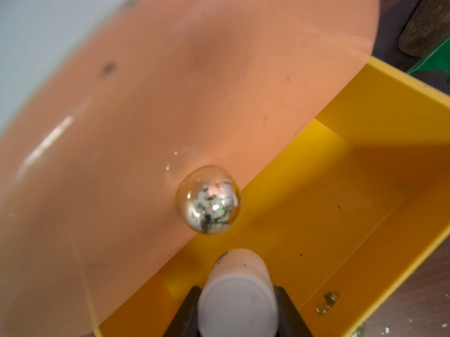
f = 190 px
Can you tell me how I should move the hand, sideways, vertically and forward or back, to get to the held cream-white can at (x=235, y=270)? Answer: left 0.000 m, up 0.024 m and back 0.009 m
